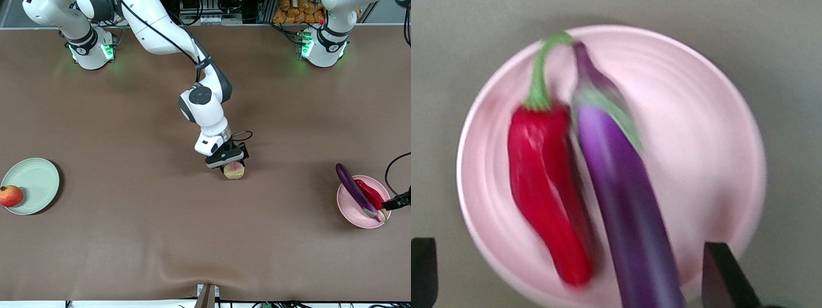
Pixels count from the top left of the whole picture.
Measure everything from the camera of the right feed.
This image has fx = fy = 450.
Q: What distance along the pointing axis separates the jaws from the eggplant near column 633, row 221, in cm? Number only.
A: 10.4
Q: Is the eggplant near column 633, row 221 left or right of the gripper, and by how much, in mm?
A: right 31
